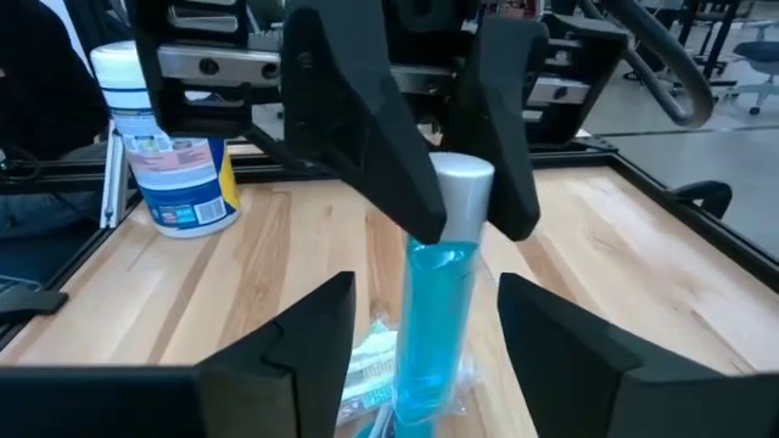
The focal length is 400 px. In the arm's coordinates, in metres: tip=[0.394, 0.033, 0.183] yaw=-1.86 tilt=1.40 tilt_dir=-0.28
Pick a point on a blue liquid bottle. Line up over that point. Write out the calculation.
Blue liquid bottle: pixel (438, 305)
Going straight down, the gripper lands at: (428, 288)
Error right in the image ≈ 0.004 m
Error up in the image ≈ 0.002 m
Image right, in the arm's axes = (cos(yaw), sin(yaw)) = (cos(-1.86), sin(-1.86)) = (-0.285, -0.958)
Image up, in the arm's axes = (-sin(yaw), cos(yaw)) = (0.958, -0.285)
Move = error right × image right + error up × image up = 0.004 × (-0.285, -0.958) + 0.002 × (0.958, -0.285) = (0.001, -0.004) m
Goal = tip + move = (0.394, 0.033) + (0.001, -0.004) = (0.395, 0.029) m
Distance to move = √(0.001² + (-0.004)²) = 0.004 m
Lined up before moving (within 0.02 m)? 0.004 < 0.02, so yes
